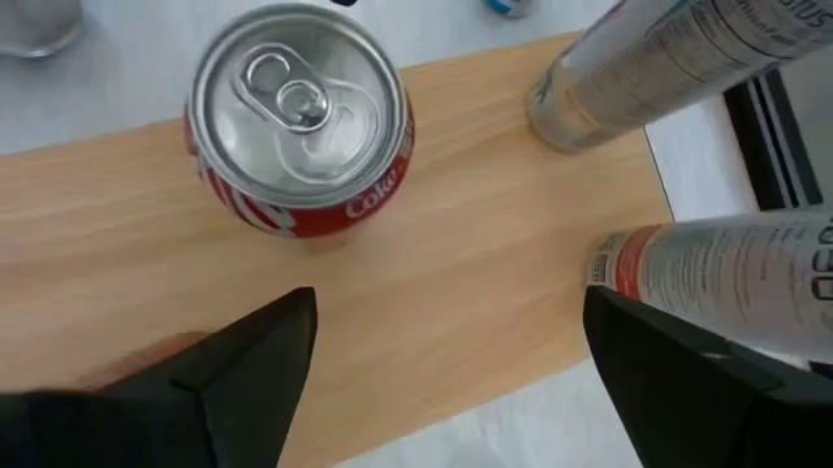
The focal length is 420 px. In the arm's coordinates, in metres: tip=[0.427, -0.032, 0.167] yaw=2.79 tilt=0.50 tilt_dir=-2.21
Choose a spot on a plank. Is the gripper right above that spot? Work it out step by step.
Plank: pixel (430, 299)
Going straight down, the gripper lands at: (398, 294)
Error right in the image ≈ 0.017 m
Error up in the image ≈ -0.003 m
Image right, in the arm's axes = (cos(yaw), sin(yaw)) = (cos(2.79), sin(2.79)) = (-0.939, 0.344)
Image up, in the arm's axes = (-sin(yaw), cos(yaw)) = (-0.344, -0.939)
Move = error right × image right + error up × image up = 0.017 × (-0.939, 0.344) + (-0.003) × (-0.344, -0.939) = (-0.015, 0.009) m
Goal = tip + move = (0.427, -0.032) + (-0.015, 0.009) = (0.412, -0.023) m
Length of the move = √((-0.015)² + 0.009²) = 0.017 m
Lined up (within 0.02 m)? 0.017 < 0.02, so yes
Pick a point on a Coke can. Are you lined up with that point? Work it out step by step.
Coke can: pixel (300, 124)
Going straight down, the gripper lands at: (398, 294)
Error right in the image ≈ -0.040 m
Error up in the image ≈ 0.046 m
Image right, in the arm's axes = (cos(yaw), sin(yaw)) = (cos(2.79), sin(2.79)) = (-0.939, 0.344)
Image up, in the arm's axes = (-sin(yaw), cos(yaw)) = (-0.344, -0.939)
Move = error right × image right + error up × image up = -0.040 × (-0.939, 0.344) + 0.046 × (-0.344, -0.939) = (0.022, -0.057) m
Goal = tip + move = (0.427, -0.032) + (0.022, -0.057) = (0.449, -0.089) m
Length of the move = √(0.022² + (-0.057)²) = 0.061 m
Lined up (within 0.02 m)? 0.061 ≥ 0.02, so no
